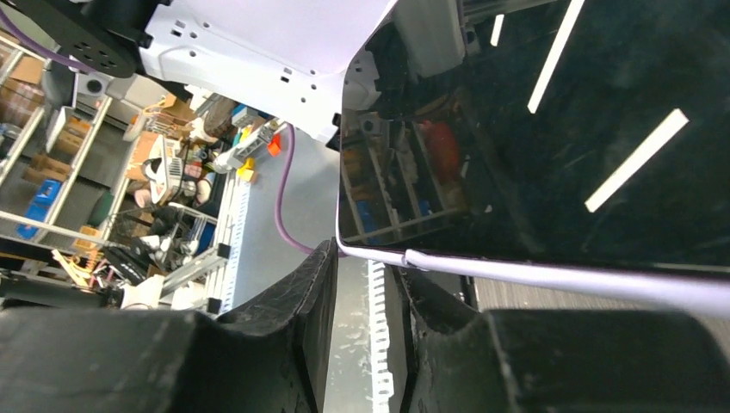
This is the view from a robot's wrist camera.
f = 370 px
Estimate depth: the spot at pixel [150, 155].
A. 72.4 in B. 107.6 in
B.
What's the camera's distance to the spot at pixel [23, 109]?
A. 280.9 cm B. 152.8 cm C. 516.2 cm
A.
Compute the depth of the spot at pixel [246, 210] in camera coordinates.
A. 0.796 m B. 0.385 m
A.
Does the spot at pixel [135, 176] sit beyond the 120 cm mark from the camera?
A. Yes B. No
A.
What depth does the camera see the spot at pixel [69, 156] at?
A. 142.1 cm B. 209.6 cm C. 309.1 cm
C.
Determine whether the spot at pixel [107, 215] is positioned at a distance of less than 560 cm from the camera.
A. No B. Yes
B.
